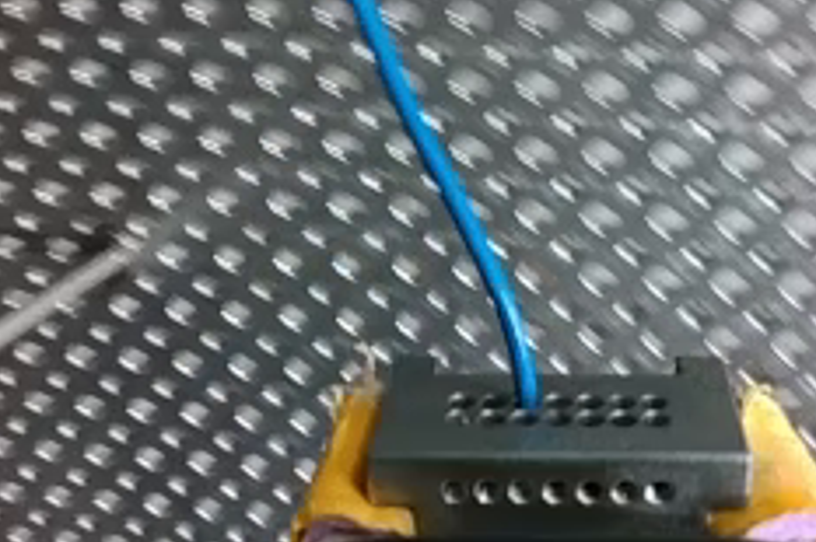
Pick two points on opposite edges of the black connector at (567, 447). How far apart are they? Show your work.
True span ≈ 4.0 cm
Endpoints: (369, 447), (744, 447)
Span in the image = 744 − 369 = 375 px
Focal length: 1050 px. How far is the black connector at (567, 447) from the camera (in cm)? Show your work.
Distance = focal length × true span ÷ span in the image = 1050 × 4.0 ÷ 375 = 11.2 cm
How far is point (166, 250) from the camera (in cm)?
34.7
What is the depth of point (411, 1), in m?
0.301
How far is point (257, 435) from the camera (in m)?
0.369
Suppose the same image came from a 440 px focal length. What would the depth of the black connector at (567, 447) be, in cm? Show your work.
Distance = focal length × true span ÷ span in the image = 440 × 4.0 ÷ 375 = 4.7 cm
